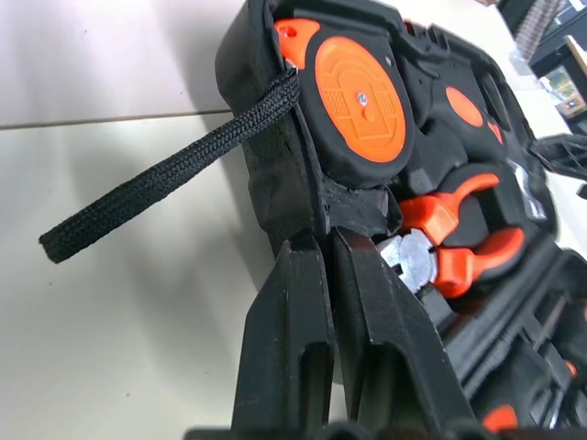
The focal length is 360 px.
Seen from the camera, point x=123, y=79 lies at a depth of 12.9 cm.
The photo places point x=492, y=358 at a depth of 13.1 cm.
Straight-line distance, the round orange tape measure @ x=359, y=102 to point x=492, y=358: 10.6 cm.
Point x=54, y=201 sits 10.1 cm from the camera.
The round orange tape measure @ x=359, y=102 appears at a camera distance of 12.2 cm.
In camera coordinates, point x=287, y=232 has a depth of 10.9 cm.
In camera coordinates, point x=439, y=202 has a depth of 14.3 cm.
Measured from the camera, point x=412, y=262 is 13.0 cm away.
